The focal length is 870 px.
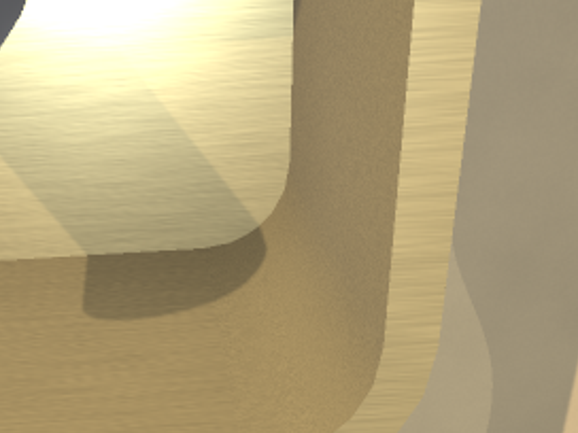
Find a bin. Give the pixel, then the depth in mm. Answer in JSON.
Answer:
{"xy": [11, 283], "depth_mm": 182}

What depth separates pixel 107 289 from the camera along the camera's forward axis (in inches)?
7.07

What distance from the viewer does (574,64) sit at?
202mm

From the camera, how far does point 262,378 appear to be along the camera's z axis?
0.147 meters

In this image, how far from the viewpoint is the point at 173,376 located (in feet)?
0.488

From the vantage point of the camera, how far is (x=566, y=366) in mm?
232
